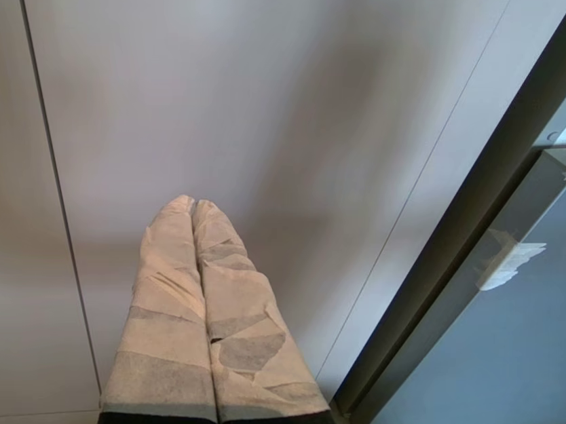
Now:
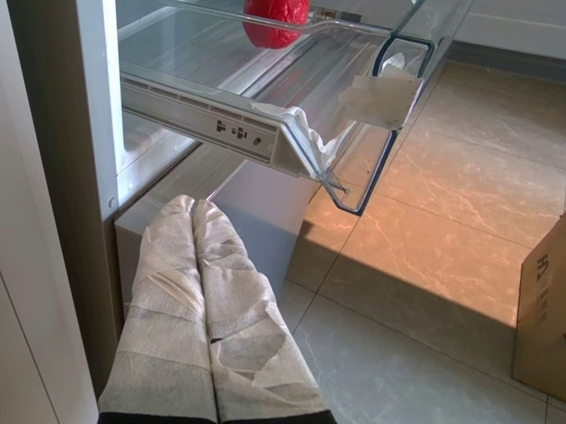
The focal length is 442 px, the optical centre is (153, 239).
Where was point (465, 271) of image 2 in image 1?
out of view
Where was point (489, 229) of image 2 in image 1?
out of view
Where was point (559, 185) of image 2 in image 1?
out of view
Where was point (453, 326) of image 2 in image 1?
out of view
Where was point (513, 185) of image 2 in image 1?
out of view
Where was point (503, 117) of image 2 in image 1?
out of view
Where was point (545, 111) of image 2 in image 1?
out of view
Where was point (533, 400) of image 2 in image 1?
out of view
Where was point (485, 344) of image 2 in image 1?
out of view
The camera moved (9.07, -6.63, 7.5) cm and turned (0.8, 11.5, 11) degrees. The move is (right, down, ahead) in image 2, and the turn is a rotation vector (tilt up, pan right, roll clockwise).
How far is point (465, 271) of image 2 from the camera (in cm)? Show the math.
In image 1: out of view, so can't triangulate
Depth ≈ 133.5 cm
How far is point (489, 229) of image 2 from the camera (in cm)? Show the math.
In image 1: out of view, so can't triangulate
Depth ≈ 143.8 cm
